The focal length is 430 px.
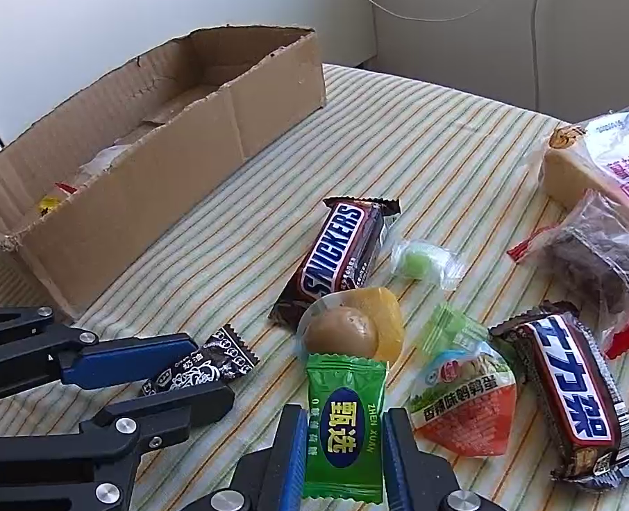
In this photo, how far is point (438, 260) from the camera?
0.18m

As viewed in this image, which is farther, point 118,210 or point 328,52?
point 328,52

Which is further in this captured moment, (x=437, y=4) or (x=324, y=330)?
(x=437, y=4)

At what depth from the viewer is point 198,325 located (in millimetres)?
193

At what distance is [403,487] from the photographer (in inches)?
3.09

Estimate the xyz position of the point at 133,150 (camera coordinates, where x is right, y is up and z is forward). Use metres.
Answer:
(-0.092, 0.056, 0.202)

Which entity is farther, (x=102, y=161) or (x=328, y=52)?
(x=328, y=52)

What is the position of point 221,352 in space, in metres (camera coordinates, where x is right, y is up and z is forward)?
(-0.039, -0.039, 0.172)

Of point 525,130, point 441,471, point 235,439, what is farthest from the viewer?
point 525,130

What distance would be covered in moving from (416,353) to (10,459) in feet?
0.51

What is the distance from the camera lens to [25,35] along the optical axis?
294 millimetres

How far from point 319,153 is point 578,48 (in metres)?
0.48

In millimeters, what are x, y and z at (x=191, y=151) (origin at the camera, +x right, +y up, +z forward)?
(-71, 61, 237)

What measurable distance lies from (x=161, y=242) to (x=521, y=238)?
20.1 centimetres

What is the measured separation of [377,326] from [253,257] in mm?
89

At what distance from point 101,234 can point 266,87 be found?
5.53 inches

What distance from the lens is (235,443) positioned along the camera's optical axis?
0.496 ft

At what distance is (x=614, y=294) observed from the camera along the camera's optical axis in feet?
0.48

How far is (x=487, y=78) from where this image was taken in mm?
617

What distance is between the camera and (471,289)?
0.614 ft

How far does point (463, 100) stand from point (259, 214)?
0.19 meters

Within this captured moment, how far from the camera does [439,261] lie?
183mm

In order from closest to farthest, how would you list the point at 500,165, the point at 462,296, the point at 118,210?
the point at 462,296 < the point at 118,210 < the point at 500,165
